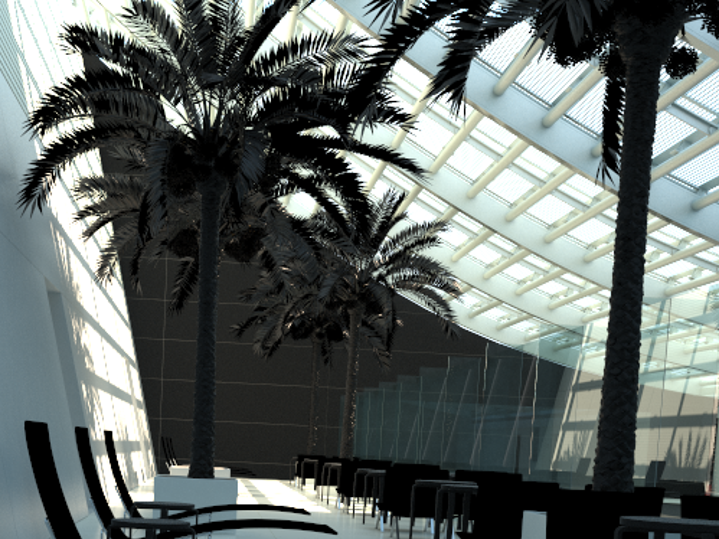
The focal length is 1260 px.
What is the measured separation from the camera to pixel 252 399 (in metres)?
39.9

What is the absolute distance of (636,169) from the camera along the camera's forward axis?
10.2 m

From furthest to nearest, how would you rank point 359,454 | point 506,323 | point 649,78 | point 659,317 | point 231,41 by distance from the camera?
point 506,323 > point 359,454 > point 231,41 > point 659,317 > point 649,78

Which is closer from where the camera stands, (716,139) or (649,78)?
(649,78)

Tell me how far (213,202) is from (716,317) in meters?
6.53

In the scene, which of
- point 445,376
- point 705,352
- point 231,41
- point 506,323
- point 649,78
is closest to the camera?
point 649,78

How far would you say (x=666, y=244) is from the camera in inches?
1009

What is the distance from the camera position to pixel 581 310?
114 ft

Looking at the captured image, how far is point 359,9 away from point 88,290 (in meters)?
7.28

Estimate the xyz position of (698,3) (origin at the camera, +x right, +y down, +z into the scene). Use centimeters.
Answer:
(232, -175, 972)

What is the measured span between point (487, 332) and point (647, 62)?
99.6ft

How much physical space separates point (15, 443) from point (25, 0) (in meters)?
13.2

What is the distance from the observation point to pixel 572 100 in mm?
20785

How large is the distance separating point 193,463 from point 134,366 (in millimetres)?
22593

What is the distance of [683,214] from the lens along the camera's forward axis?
22460 mm

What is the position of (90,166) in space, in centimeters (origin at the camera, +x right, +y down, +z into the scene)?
(-694, -262, 3353)

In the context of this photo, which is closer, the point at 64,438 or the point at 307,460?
the point at 64,438

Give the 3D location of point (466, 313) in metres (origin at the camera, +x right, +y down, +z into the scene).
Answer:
(3.31, 1.39, 40.47)

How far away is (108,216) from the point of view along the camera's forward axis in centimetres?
2190

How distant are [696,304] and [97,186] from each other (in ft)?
37.6

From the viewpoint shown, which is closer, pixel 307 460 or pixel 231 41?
pixel 231 41

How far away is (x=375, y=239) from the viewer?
28.6 metres

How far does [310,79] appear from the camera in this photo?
14179mm
